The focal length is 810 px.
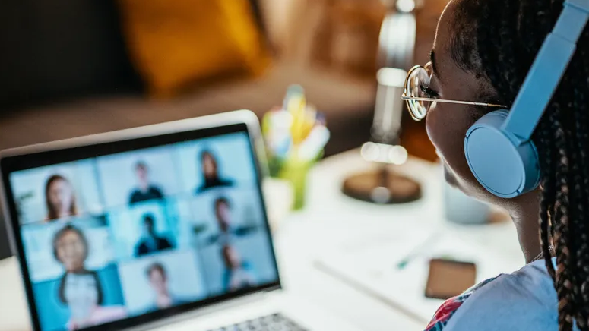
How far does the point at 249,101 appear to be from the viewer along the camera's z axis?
2.56 metres

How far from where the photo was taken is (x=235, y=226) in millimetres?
1125

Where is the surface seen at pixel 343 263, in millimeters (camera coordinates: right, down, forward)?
(79, 155, 1277)

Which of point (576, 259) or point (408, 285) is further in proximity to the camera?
point (408, 285)

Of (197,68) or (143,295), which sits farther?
(197,68)

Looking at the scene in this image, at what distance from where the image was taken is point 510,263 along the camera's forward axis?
4.16 ft

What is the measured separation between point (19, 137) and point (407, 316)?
1.45 meters

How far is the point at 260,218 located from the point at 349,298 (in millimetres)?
180

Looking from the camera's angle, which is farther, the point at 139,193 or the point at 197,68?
the point at 197,68

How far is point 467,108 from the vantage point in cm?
72

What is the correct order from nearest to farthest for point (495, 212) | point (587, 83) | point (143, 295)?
point (587, 83) → point (143, 295) → point (495, 212)

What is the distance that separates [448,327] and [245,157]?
1.94 feet

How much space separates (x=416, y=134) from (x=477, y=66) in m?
2.92

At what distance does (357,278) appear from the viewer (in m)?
1.22

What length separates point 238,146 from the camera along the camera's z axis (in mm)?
1155

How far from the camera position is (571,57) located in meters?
0.60

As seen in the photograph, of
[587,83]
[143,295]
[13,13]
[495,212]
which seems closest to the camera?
[587,83]

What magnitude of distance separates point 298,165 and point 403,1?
434mm

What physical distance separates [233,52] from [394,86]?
1164mm

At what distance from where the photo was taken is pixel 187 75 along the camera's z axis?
2.61 meters

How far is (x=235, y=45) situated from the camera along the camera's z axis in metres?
2.73

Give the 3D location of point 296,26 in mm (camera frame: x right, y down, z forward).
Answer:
(11, -602, 3538)

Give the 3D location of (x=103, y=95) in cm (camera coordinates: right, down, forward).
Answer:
(-61, -22, 262)
